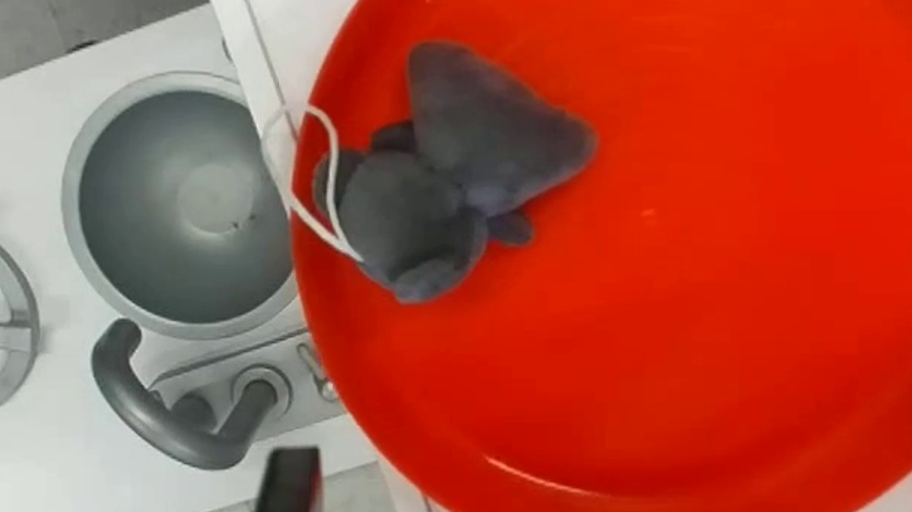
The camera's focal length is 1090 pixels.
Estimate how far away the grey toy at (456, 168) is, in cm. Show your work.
True span: about 5.9 cm
Endpoints: (379, 282), (517, 80)
Span in the image = sqrt((517 - 379)^2 + (282 - 80)^2) = 245 px
Depth = focal length * true span / span in the image = 1090 * 5.9 / 245 = 26.2 cm
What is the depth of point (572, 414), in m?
0.298
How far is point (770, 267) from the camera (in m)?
0.287
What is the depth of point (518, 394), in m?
0.297
